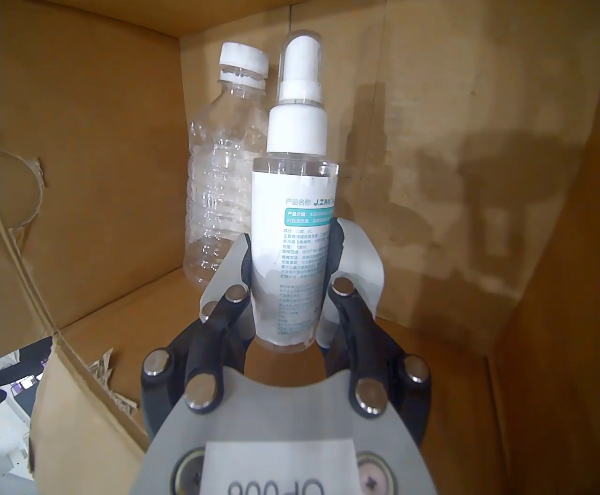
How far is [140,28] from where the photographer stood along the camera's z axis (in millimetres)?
164

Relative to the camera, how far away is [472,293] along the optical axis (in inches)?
5.59

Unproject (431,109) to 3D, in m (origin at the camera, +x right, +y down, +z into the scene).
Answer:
(0.081, -0.074, 0.123)

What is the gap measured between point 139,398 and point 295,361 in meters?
0.096

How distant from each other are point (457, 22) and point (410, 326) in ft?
0.639

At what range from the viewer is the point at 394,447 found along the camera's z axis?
50mm

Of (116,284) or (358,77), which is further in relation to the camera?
(116,284)

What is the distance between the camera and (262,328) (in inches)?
4.49

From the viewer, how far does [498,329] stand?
0.457 feet

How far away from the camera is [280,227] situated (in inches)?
3.85

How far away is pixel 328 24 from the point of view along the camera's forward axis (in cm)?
13.3

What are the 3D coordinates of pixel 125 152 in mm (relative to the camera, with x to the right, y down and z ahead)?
(-136, -71, 180)

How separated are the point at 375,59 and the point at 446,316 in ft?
0.579

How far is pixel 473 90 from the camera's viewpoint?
0.110 meters

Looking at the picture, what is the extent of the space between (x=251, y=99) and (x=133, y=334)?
0.200m

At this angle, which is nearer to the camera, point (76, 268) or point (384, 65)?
point (384, 65)

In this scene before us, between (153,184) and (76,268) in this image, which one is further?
(153,184)

